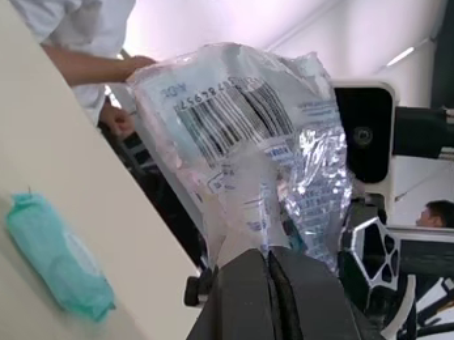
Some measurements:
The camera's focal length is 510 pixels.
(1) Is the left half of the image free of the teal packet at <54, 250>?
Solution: no
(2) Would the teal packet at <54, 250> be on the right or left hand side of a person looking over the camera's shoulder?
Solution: left
